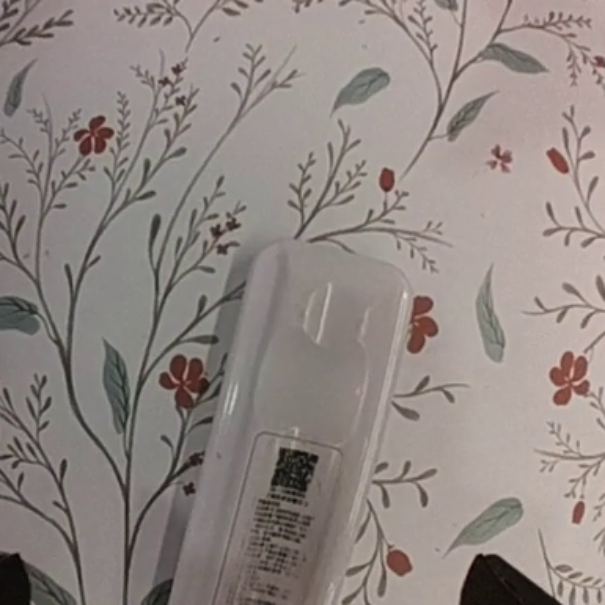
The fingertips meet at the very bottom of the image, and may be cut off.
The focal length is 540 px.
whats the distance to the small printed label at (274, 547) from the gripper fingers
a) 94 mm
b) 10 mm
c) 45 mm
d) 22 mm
c) 45 mm

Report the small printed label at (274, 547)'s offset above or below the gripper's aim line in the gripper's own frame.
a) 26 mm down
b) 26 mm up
a) 26 mm down

